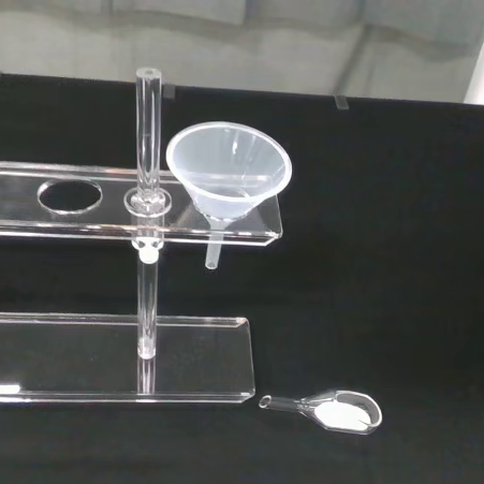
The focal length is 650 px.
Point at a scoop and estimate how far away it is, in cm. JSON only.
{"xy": [330, 408], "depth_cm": 58.7}
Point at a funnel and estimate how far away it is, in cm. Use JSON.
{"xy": [229, 173], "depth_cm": 50.1}
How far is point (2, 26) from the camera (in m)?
1.392
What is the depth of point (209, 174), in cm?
49.6
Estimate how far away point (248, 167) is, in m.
0.499
